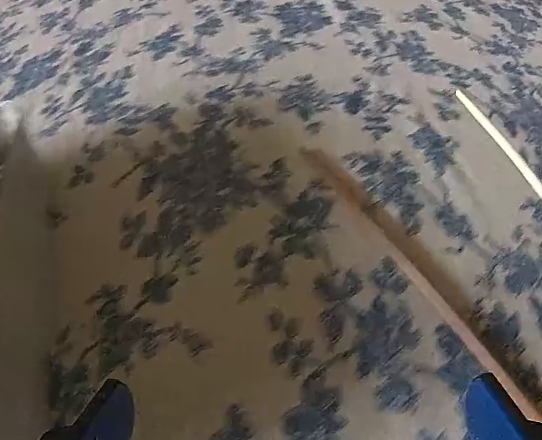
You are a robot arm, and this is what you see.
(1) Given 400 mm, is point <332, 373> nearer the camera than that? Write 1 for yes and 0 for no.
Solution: 1
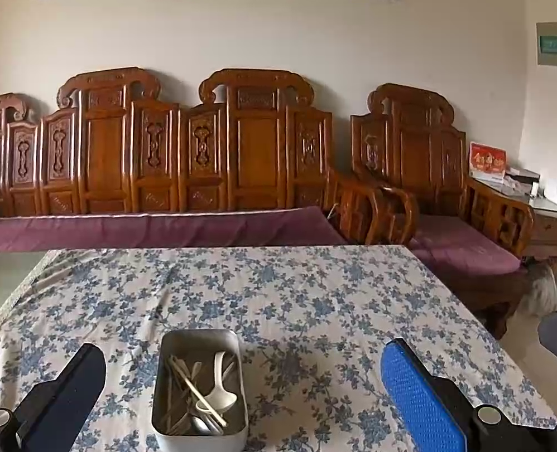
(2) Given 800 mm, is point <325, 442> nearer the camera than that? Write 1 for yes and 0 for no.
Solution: 1
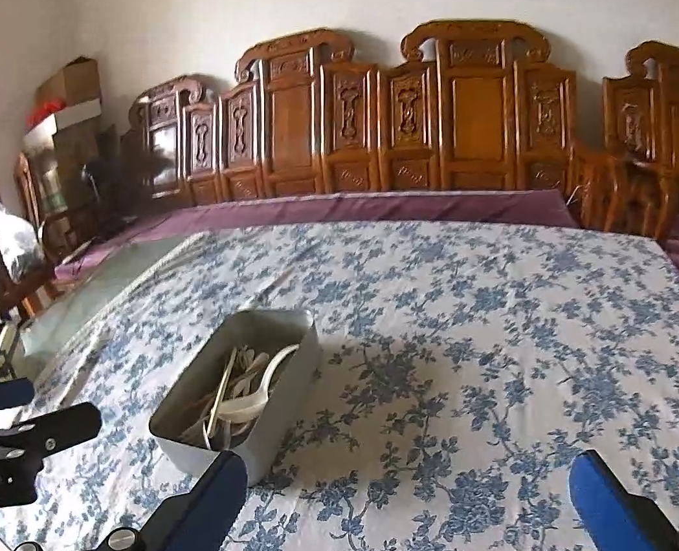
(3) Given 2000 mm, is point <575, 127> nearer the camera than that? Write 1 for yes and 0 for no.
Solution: 1
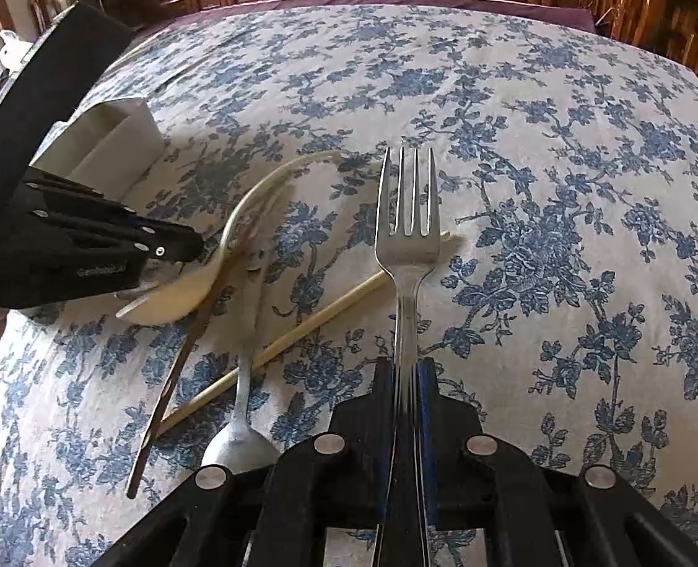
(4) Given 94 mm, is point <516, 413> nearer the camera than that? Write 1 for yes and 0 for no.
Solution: 0
